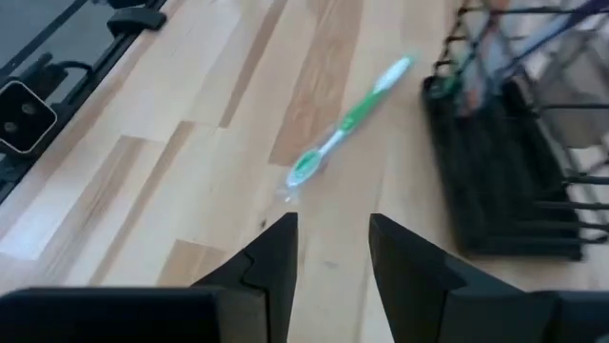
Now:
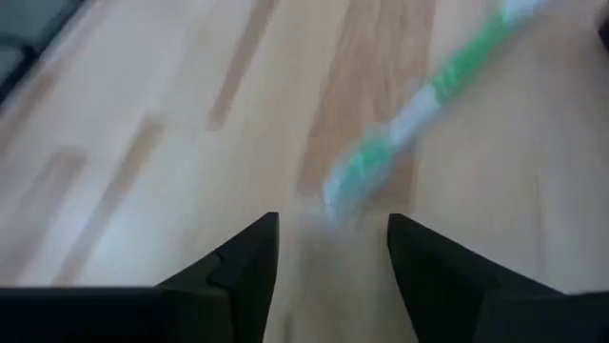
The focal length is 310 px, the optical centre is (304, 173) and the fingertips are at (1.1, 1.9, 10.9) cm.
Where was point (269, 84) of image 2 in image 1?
[256, 105]
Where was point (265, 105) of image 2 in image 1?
[254, 116]
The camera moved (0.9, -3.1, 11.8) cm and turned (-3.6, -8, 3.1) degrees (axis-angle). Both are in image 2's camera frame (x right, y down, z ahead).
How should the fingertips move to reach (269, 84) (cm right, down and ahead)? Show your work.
Same point in image 1: (256, 105)
Lens distortion: small
With the camera's turn undone = (256, 105) rotated by (3.6, 8, -3.1) degrees = (295, 87)
Parallax in x = 295 − 269 = 26 px
Pixels from centre = 295 − 304 = -9 px
Depth = (focal length × move right − pixels from centre × move ahead) / parallax = (310 × 0.9 − (-9) × 11.8) / 26 = (279 − (-106.2)) / 26 = 385.2 / 26 = 14.8 cm
Right of the camera = (x − centre x) × depth / focal length = (269 − 304) × 14.8 / 310 = -1.7 cm
Down from the camera = (y − centre y) × depth / focal length = (84 − 173) × 14.8 / 310 = -4.2 cm
From the fingertips = (right, down, depth) − fingertips = (-1.7, -4.2, 14.8) − (1.1, 1.9, 10.9) = (-2.8, -6.1, 3.9) cm
Would the fingertips close on that exact spot? no
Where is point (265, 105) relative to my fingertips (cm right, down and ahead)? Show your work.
Same point in image 1: (254, 116)
Lens distortion: small
With the camera's turn undone = (254, 116) rotated by (3.6, 8, -3.1) degrees = (294, 98)
Parallax in x = 294 − 265 = 29 px
Pixels from centre = 294 − 304 = -10 px
Depth = (focal length × move right − pixels from centre × move ahead) / parallax = (310 × 0.9 − (-10) × 11.8) / 29 = (279 − (-118)) / 29 = 397 / 29 = 13.7 cm
Right of the camera = (x − centre x) × depth / focal length = (265 − 304) × 13.7 / 310 = -1.7 cm
Down from the camera = (y − centre y) × depth / focal length = (105 − 173) × 13.7 / 310 = -3.0 cm
From the fingertips = (right, down, depth) − fingertips = (-1.7, -3.0, 13.7) − (1.1, 1.9, 10.9) = (-2.8, -4.9, 2.8) cm
Would the fingertips close on that exact spot? no
